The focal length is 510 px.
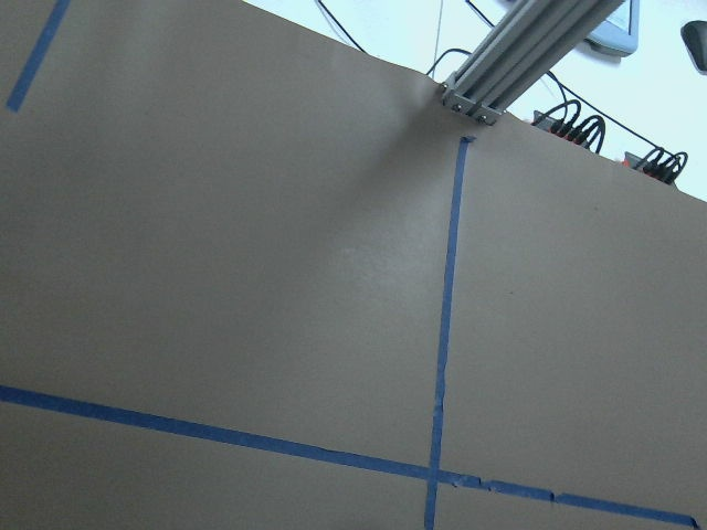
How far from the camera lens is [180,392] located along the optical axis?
0.388 m

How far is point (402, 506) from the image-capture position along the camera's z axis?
16.68 inches

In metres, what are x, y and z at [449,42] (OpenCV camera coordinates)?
(0.138, -0.329, 0.749)

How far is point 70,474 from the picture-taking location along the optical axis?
348 millimetres

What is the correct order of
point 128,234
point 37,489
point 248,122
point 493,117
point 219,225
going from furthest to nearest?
point 493,117 → point 248,122 → point 219,225 → point 128,234 → point 37,489

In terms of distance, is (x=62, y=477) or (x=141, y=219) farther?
(x=141, y=219)

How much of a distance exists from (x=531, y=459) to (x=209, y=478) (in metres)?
0.292

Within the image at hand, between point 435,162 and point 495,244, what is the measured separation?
10.6cm

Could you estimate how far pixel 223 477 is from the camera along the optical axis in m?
0.382

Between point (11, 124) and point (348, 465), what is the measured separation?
37.9 centimetres

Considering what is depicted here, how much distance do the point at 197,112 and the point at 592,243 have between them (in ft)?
1.468

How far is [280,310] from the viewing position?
43.4 centimetres

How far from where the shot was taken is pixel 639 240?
2.032 ft

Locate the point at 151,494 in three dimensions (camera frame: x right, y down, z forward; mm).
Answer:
(-143, 160, 362)

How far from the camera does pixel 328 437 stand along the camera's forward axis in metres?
0.418

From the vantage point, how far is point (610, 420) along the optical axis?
0.526 meters

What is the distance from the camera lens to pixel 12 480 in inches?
13.20

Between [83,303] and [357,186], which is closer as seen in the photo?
[83,303]

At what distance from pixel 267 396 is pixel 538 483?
0.266m

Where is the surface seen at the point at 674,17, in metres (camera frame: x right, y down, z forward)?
(0.623, -0.489, 0.993)

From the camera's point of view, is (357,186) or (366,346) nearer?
(366,346)

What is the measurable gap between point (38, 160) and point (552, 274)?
1.618 feet

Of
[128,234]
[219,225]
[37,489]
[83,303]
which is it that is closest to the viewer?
[37,489]
